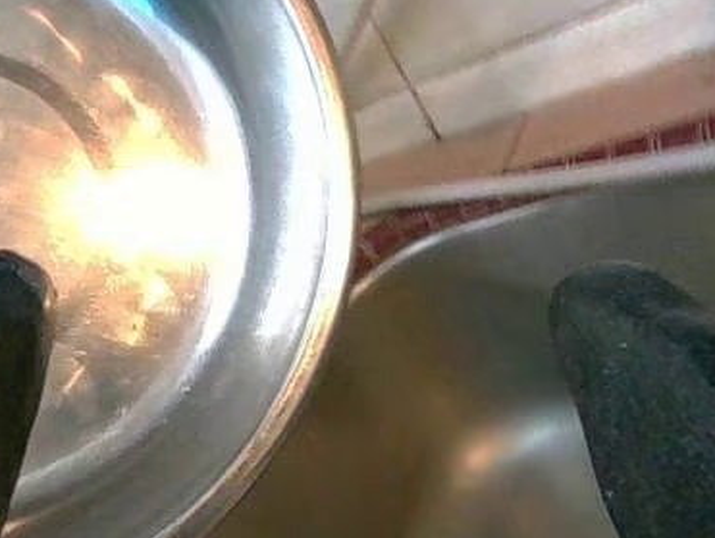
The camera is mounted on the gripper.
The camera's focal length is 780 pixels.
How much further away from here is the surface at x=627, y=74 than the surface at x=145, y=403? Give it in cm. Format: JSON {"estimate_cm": 24.3}
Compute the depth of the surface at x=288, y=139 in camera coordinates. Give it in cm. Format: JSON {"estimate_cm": 14.9}
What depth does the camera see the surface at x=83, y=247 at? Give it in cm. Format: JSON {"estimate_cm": 15.1}
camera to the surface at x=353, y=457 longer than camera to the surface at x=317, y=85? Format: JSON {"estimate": true}
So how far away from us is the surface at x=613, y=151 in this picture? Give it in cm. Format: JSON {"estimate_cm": 34.6}
